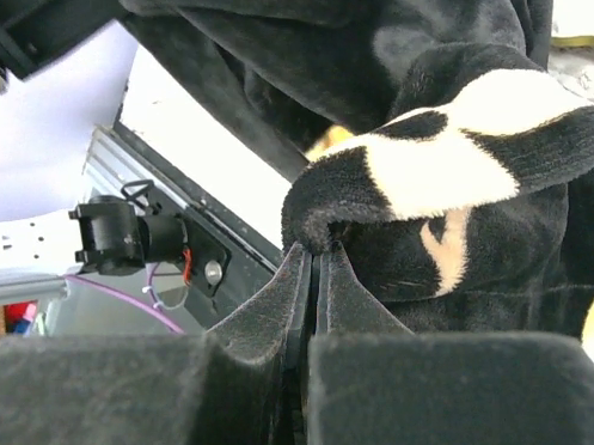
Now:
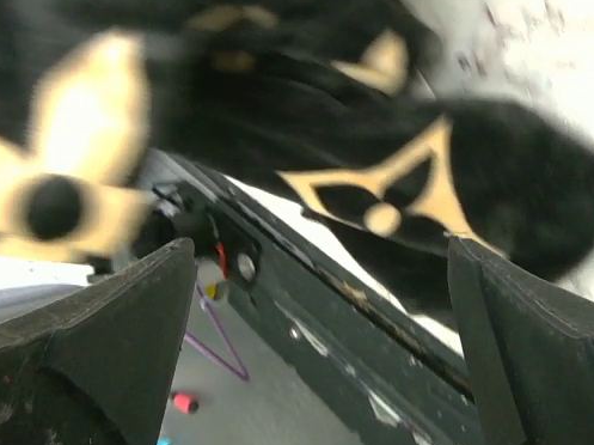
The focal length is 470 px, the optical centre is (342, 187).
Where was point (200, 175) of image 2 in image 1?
[172, 183]
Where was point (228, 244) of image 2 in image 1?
[197, 250]
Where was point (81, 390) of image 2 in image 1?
on the gripper
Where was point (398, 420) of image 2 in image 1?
hidden
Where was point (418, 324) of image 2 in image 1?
hidden
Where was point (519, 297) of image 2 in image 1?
on the gripper
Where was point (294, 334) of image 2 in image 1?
hidden
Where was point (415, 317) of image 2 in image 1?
hidden
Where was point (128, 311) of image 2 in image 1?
on the gripper
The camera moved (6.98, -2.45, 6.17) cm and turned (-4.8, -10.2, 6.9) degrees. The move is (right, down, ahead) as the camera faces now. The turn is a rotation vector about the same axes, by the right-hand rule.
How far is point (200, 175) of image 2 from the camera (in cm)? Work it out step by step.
Match in image 1: (172, 183)
Lens distortion: small
Without the rotation = (172, 183) rotated by (4.8, 10.2, -6.9) degrees = (260, 159)
Shift in x = 260 - 200 = 60 px
Pixels from centre = 260 - 342 = -82 px
Depth = (focal length × move right - pixels from centre × move ahead) / shift = (470 × 6.98 - (-82) × 6.17) / 60 = (3280.6 - (-505.94)) / 60 = 3786.54 / 60 = 63.1 cm
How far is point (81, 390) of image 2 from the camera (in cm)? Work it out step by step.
Match in image 1: it moves with the camera, so can't triangulate
Depth by eye ≈ 8.3 cm
